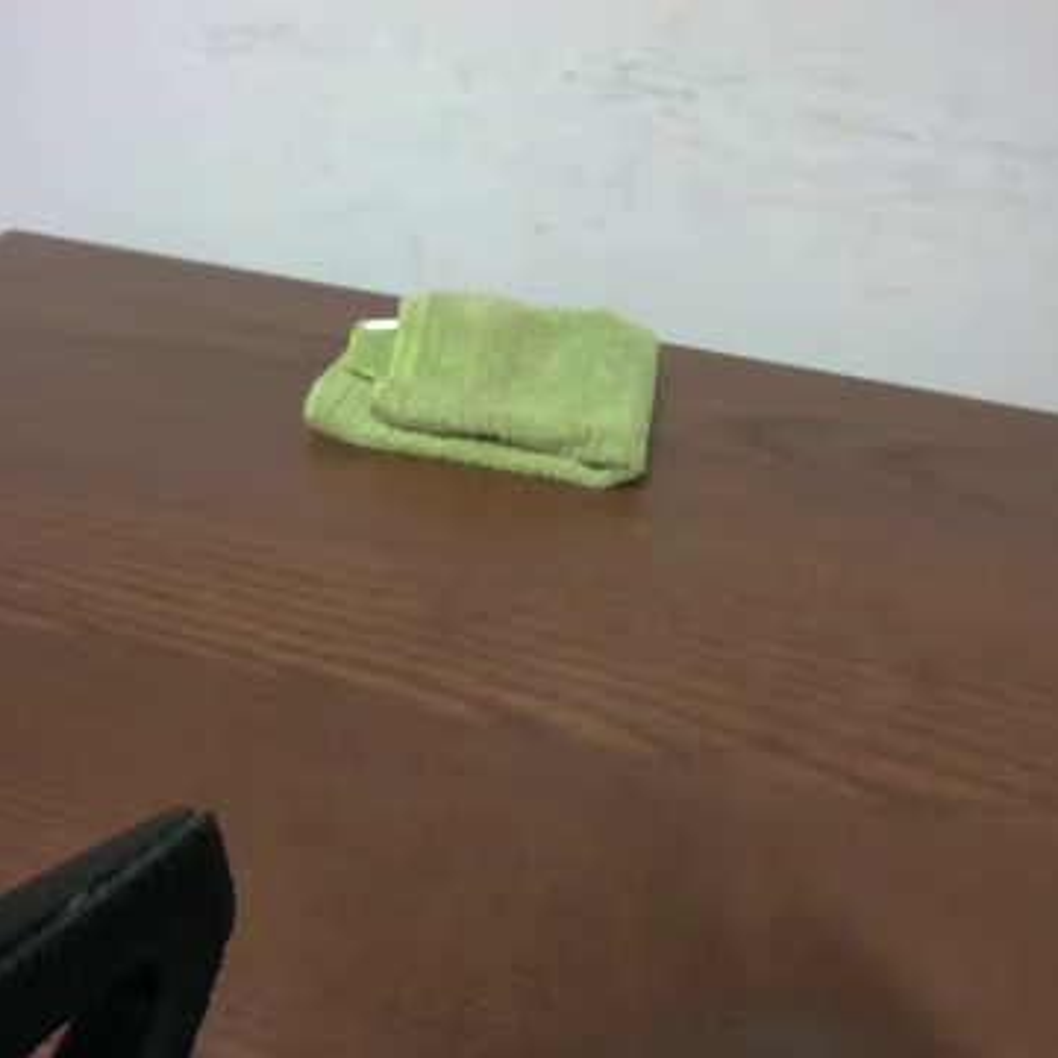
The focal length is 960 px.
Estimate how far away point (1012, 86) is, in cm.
53.5
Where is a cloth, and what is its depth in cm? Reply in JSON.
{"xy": [506, 383], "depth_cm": 48.2}
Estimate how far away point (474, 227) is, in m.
0.62
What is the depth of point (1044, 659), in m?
0.40
